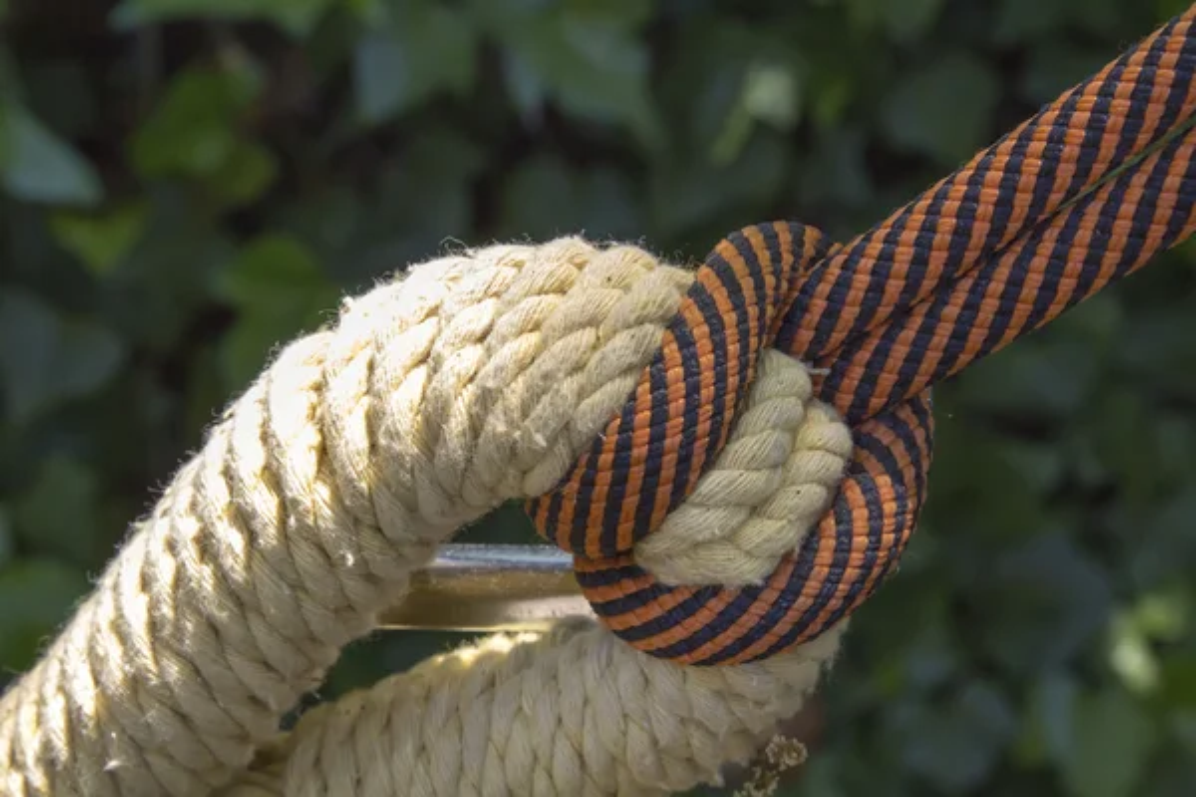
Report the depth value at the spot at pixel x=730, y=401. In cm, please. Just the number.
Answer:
31.8
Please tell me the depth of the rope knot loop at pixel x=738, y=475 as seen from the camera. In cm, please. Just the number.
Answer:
31.9
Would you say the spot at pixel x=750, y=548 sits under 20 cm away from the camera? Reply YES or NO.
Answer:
NO.
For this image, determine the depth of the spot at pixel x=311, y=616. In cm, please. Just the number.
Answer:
34.2
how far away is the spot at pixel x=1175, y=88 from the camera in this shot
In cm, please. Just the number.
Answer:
31.3
